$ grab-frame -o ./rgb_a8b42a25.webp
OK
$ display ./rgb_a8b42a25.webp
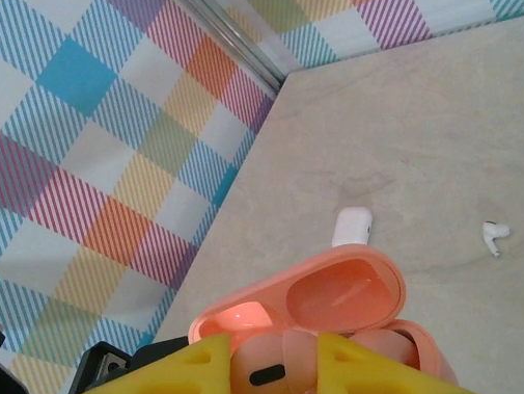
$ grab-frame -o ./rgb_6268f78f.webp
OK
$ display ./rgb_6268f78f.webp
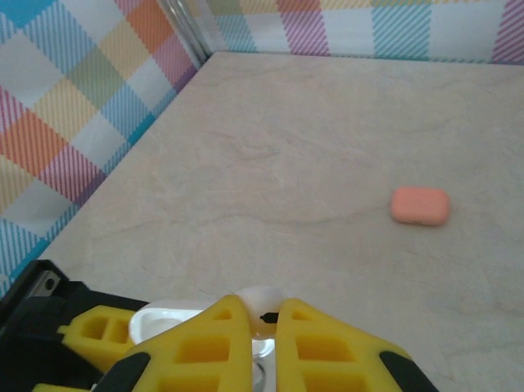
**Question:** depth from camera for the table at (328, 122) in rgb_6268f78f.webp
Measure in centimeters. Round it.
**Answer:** 51

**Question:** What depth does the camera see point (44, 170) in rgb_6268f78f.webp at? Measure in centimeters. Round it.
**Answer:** 60

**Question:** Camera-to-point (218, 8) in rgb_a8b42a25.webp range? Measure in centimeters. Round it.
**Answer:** 74

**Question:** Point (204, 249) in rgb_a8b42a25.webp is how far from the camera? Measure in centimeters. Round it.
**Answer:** 69

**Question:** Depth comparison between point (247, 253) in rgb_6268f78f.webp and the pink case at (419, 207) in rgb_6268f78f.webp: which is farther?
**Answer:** point (247, 253) in rgb_6268f78f.webp

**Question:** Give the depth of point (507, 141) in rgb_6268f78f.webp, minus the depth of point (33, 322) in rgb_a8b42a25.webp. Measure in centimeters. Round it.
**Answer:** -21

